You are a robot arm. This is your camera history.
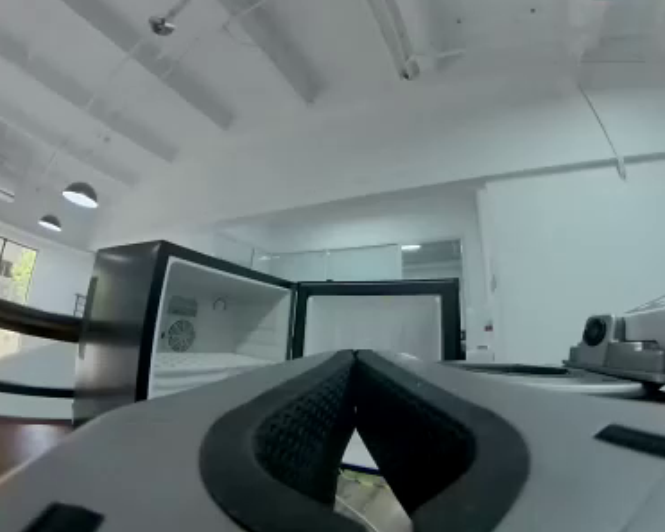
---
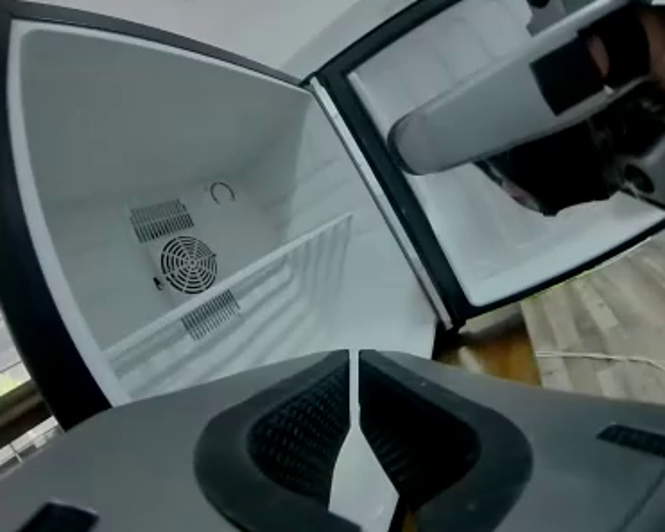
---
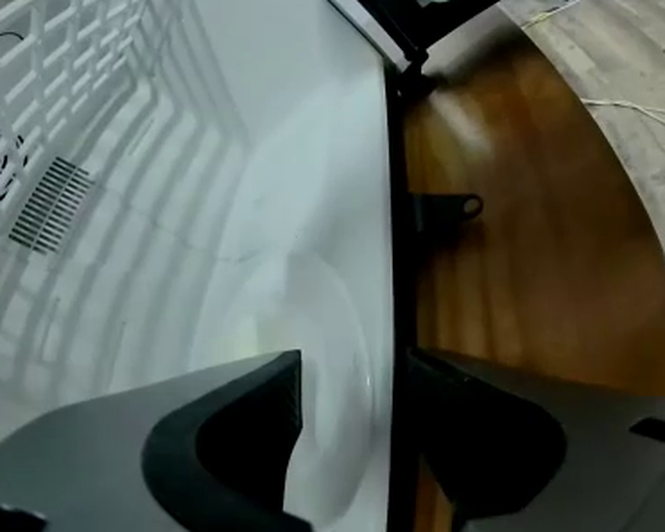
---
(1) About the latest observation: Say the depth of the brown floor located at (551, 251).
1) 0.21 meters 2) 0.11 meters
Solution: 2
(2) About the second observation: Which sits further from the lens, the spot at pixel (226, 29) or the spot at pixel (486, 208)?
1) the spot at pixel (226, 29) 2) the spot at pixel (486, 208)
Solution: 1
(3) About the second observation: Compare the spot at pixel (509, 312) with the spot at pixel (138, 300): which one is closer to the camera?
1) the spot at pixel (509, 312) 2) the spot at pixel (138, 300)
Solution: 2
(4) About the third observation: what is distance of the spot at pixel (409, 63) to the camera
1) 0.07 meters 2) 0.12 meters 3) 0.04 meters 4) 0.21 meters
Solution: 4
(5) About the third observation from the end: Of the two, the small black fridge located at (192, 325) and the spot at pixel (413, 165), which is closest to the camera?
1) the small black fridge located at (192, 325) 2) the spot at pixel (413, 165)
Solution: 1
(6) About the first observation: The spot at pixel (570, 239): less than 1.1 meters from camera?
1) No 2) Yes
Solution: 1
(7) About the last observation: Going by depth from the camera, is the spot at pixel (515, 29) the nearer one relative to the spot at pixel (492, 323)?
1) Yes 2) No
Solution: 2
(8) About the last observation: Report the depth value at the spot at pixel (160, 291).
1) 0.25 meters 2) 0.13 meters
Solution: 1
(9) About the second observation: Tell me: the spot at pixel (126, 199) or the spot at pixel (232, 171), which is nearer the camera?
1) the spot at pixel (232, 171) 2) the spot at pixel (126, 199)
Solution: 2
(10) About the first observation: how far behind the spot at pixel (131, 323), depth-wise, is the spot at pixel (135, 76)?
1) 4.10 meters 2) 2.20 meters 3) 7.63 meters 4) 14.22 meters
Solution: 2
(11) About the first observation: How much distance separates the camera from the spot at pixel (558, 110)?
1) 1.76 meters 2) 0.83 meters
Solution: 1
